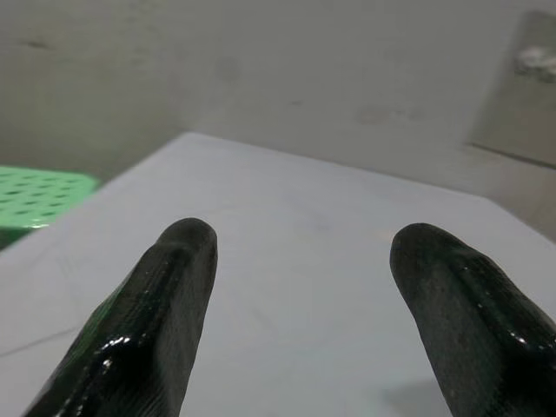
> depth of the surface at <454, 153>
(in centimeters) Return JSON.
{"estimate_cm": 91.5}
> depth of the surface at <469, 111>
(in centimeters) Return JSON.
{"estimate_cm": 88.1}
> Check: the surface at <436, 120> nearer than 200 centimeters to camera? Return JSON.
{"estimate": true}
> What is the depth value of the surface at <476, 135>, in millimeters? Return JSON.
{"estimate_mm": 901}
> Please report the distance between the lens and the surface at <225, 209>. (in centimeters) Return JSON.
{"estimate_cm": 46.0}
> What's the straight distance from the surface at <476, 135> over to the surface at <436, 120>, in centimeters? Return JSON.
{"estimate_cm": 11.6}
